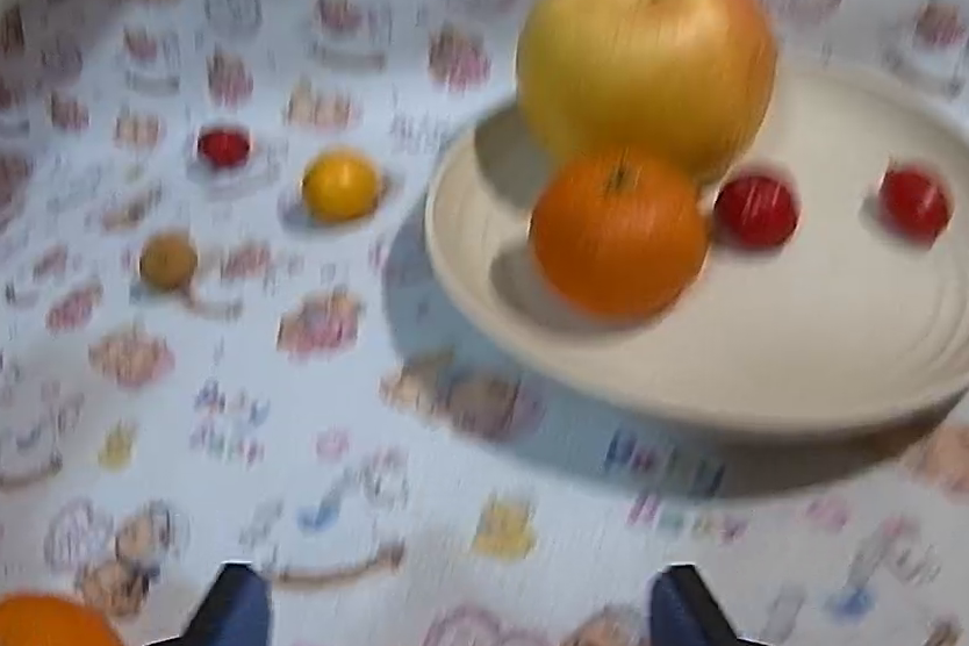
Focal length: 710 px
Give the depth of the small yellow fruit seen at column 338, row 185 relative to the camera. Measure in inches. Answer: 10.1 in
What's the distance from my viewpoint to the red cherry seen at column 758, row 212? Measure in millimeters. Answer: 194 mm
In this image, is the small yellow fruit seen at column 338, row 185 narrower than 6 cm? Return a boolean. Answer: true
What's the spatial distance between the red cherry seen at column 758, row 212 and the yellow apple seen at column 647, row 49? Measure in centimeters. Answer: 5.8 cm
